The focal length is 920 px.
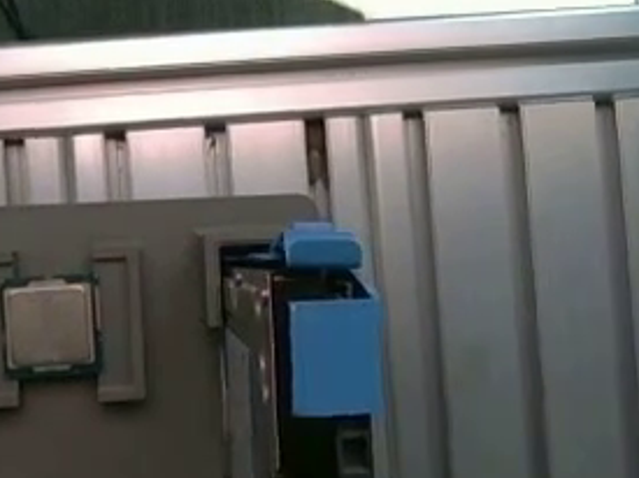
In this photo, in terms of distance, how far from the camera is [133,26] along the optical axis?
47.06 inches

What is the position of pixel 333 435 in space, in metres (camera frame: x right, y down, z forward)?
(0.003, 0.045, 0.211)

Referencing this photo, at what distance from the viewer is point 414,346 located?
37.5 cm

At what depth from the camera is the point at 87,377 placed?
344mm

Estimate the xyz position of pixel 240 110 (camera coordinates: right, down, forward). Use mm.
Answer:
(-32, -52, 366)

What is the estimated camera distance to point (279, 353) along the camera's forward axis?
20.8 centimetres

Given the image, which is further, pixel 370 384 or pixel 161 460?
pixel 161 460

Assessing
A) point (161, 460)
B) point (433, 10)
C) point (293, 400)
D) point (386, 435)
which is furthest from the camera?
point (433, 10)

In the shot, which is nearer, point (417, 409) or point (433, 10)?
point (417, 409)

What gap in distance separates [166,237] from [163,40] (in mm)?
80

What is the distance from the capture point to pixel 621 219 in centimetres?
38.9

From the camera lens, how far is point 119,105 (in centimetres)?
35.9

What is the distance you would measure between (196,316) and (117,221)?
0.156 feet

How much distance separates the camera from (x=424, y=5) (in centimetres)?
126.1

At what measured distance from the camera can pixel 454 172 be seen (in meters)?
0.379

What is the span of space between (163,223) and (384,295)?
9.1 centimetres

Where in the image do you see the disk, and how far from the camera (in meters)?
(319, 458), 0.210 meters

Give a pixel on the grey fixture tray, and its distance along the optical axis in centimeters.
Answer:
(149,467), 34.8 centimeters

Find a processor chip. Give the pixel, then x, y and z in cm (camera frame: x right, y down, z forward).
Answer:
(47, 328), at (-10.1, 3.3, 33.3)

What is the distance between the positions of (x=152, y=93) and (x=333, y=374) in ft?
0.623
